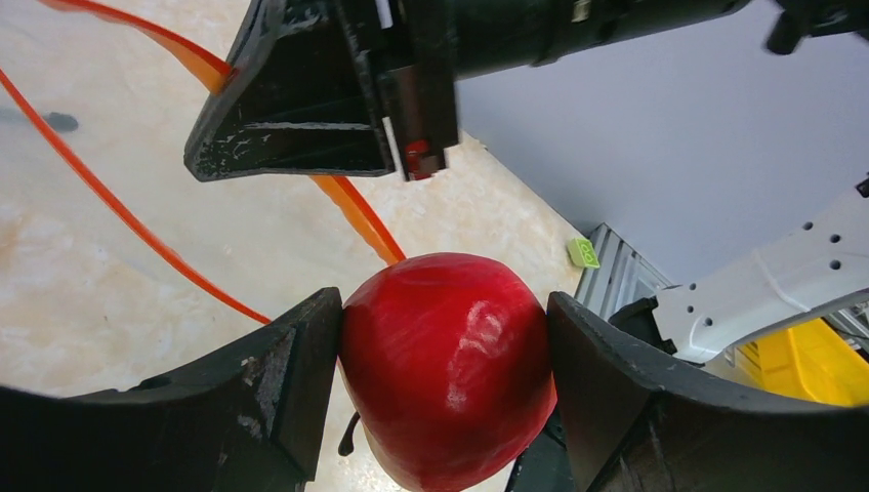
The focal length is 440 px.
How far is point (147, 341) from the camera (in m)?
0.34
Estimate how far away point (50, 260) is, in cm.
33.5
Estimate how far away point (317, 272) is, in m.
0.45
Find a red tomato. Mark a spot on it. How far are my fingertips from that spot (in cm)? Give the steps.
Where the fingertips would meet: pixel (441, 303), depth ≈ 14.9 cm
Red tomato: pixel (445, 347), depth ≈ 12.2 cm
Forward = object depth - fingertip depth = 12.2 - 14.9 = -2.7 cm
Right of the fingertips ≈ 0.1 cm
Down from the fingertips ≈ 0.9 cm
Straight-line distance = √(forward² + right² + down²) = √((-2.7)² + 0.1² + 0.9²) = 2.8 cm
